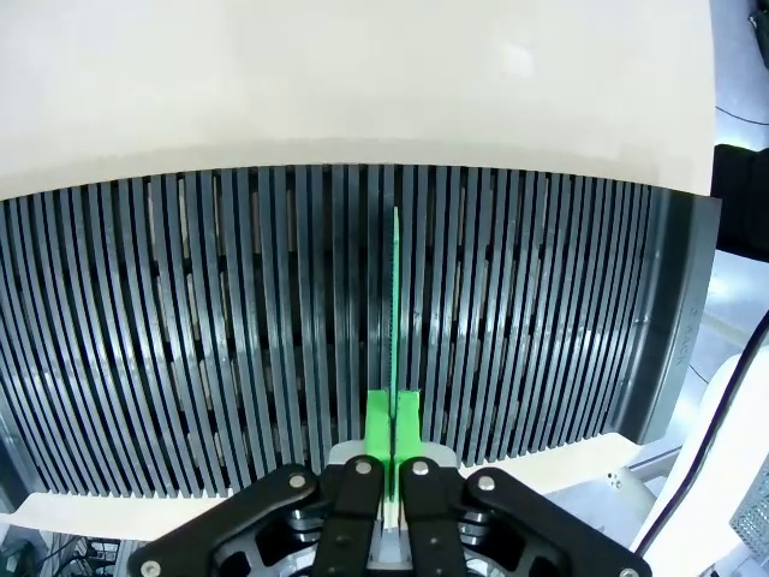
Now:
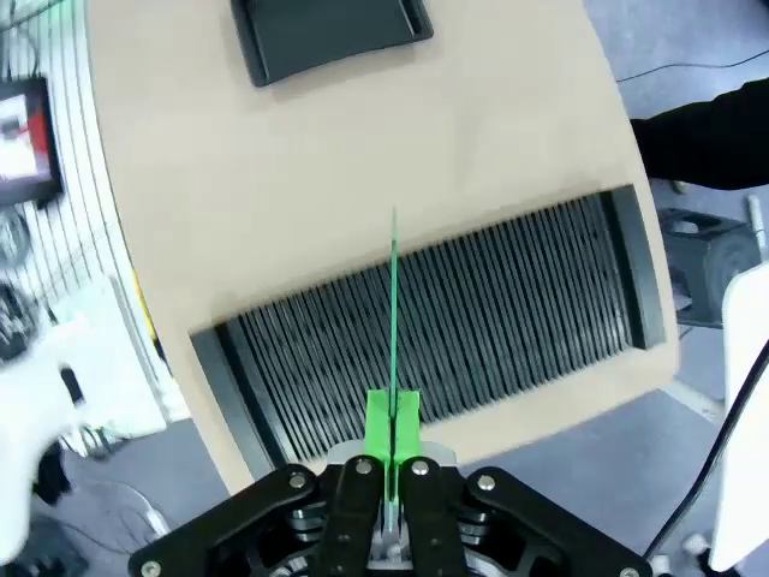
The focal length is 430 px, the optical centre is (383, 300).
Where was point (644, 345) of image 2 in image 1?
[637, 437]
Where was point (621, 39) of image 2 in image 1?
hidden
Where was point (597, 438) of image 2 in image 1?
hidden
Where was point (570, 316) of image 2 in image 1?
[560, 370]
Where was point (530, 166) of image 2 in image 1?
[583, 99]
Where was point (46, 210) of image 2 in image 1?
out of view
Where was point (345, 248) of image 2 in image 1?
[192, 117]
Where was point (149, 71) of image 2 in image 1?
out of view
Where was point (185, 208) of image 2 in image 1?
out of view
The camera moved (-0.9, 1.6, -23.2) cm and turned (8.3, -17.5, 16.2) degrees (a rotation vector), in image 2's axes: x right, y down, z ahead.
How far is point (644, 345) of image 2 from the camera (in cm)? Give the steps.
In image 1: (637, 437)
Lens distortion: too large to triangulate
Estimated depth ≈ 41.2 cm
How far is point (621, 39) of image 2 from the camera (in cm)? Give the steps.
In image 1: hidden, so can't triangulate
Estimated depth ≈ 118.2 cm
